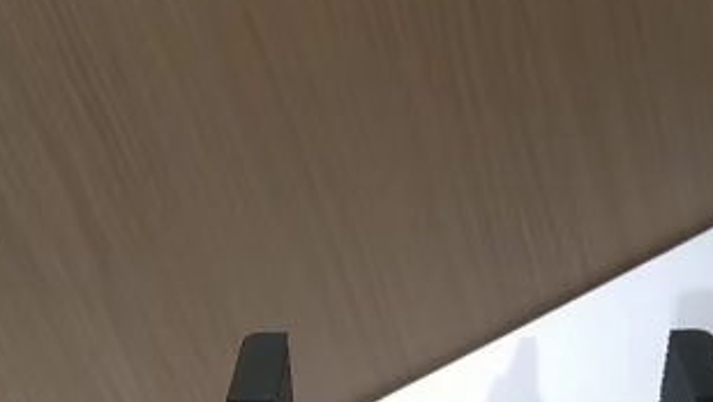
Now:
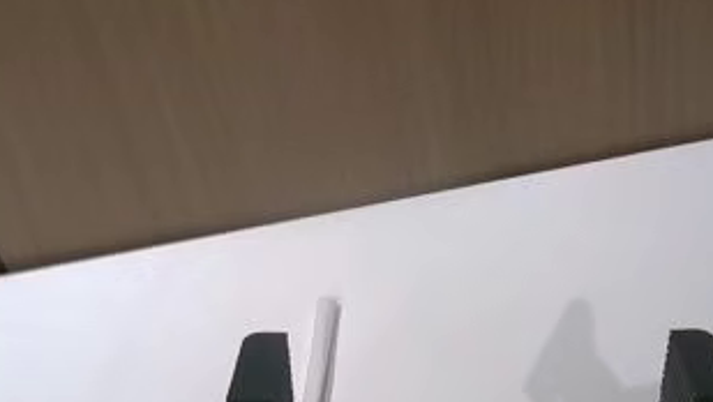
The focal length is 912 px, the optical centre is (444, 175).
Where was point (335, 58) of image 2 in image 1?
[19, 394]
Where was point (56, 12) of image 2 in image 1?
out of view
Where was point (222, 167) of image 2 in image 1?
out of view
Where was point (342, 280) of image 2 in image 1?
out of view
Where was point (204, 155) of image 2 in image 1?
out of view
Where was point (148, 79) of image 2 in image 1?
out of view
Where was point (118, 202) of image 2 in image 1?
out of view
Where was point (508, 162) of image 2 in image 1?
out of view
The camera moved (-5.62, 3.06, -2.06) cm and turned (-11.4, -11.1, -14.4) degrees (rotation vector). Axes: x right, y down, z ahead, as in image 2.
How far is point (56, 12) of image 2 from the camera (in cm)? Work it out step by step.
Match in image 1: out of view, so can't triangulate
Depth by eye: about 39.2 cm
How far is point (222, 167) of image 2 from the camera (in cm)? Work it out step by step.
Match in image 1: out of view, so can't triangulate
Depth by eye: about 44.6 cm
